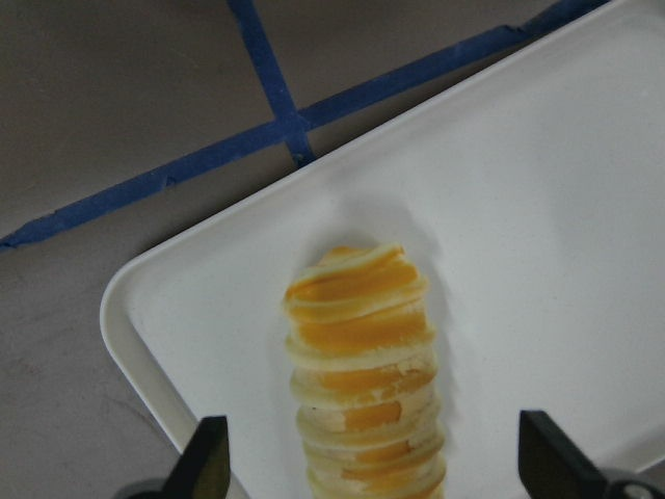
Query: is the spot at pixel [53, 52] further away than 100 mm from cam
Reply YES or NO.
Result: YES
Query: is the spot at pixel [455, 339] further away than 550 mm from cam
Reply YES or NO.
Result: NO
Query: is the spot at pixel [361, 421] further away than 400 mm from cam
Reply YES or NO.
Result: NO
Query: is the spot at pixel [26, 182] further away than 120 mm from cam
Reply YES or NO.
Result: YES
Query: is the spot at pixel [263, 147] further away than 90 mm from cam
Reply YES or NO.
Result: YES
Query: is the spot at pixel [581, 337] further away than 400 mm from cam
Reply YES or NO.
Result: NO
